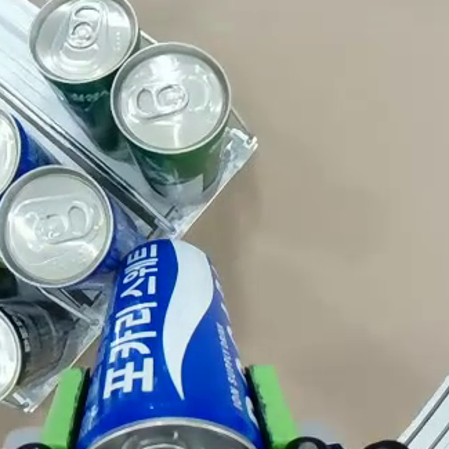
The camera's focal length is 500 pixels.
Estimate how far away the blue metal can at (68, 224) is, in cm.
21.0
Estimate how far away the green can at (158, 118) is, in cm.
21.6
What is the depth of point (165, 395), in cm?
11.0
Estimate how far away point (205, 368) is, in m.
0.12
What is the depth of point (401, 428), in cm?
32.2
